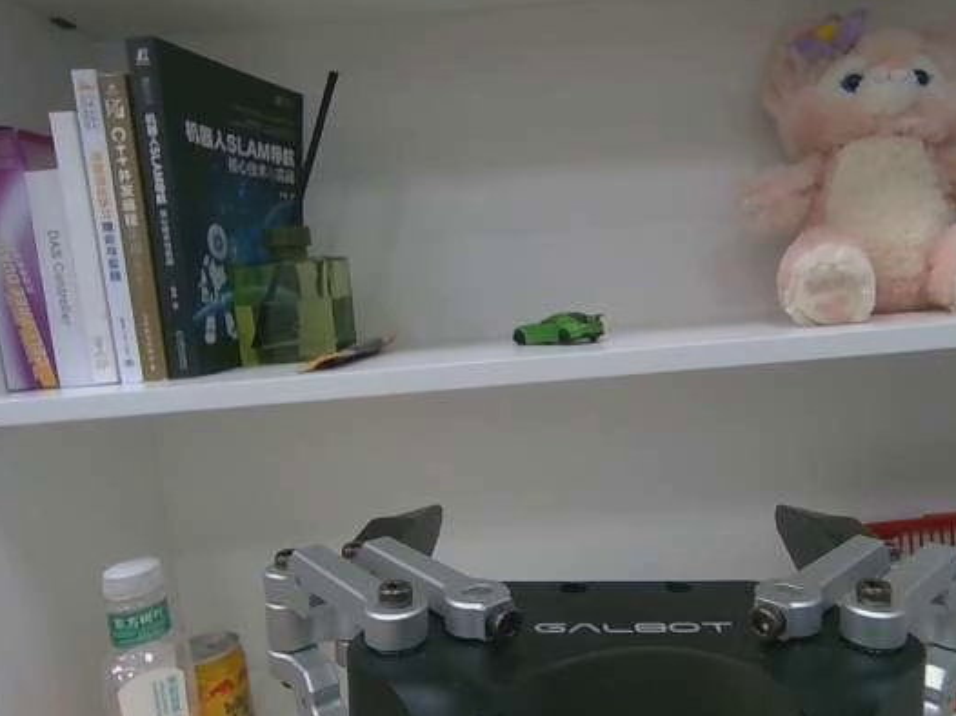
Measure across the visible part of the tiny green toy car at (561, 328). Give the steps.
Actual size ≈ 7.4 cm
Endpoints: (517, 328), (604, 328)
Size in pixels = 604 − 517 = 87 px
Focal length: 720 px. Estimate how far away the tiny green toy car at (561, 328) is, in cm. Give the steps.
Depth = focal length × actual size / size in pixels = 720 × 7.4 / 87 = 61.2 cm
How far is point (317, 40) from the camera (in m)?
0.706
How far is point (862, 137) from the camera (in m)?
0.612
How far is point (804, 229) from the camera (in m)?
0.629
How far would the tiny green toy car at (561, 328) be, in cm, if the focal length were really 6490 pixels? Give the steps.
Depth = focal length × actual size / size in pixels = 6490 × 7.4 / 87 = 552.0 cm
